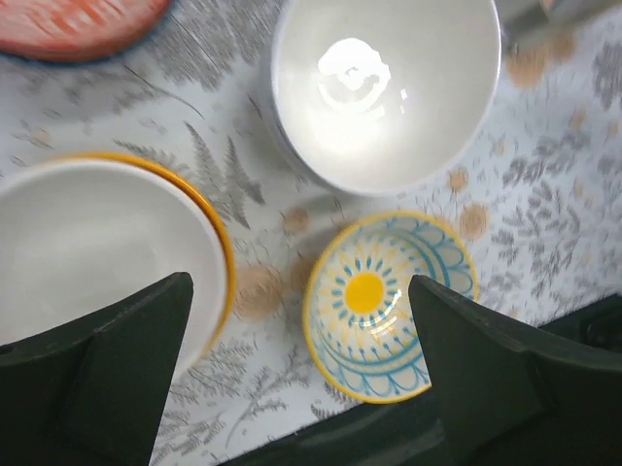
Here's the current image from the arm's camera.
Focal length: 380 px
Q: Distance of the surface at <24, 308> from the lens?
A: Roughly 211 mm
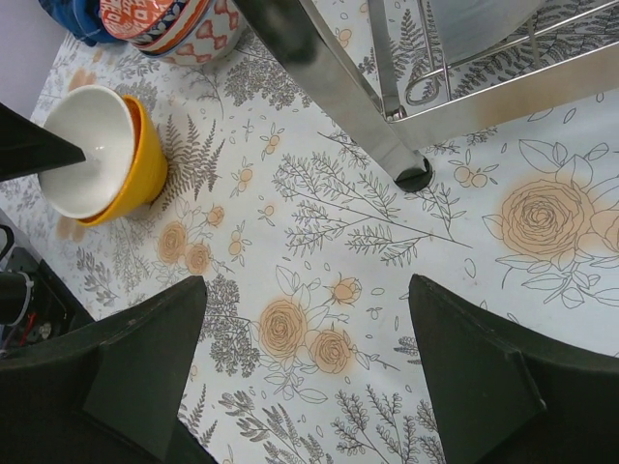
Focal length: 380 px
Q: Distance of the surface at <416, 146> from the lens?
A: Roughly 182 mm
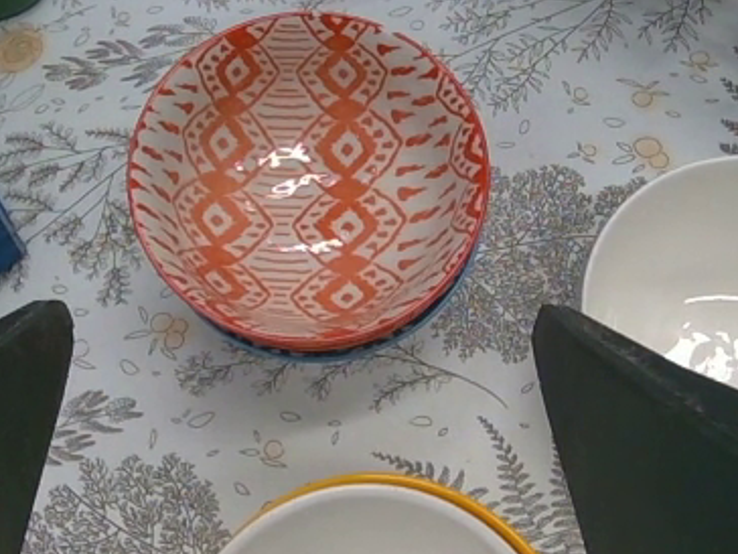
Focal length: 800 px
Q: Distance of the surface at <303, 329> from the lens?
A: Roughly 252 mm
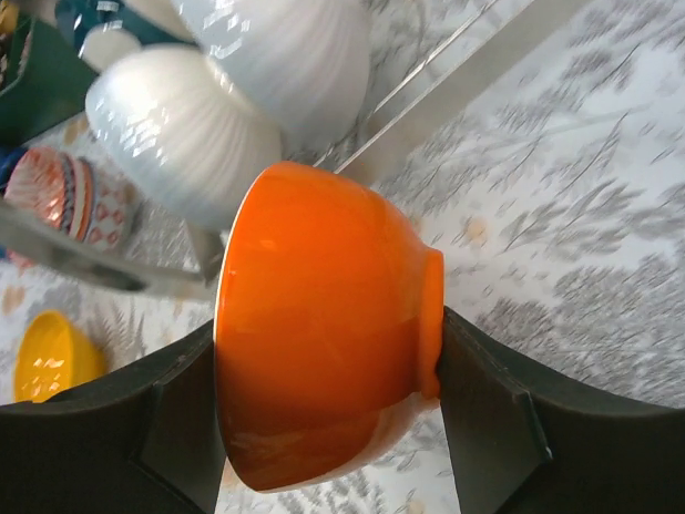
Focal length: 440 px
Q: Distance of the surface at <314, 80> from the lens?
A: Roughly 201 mm
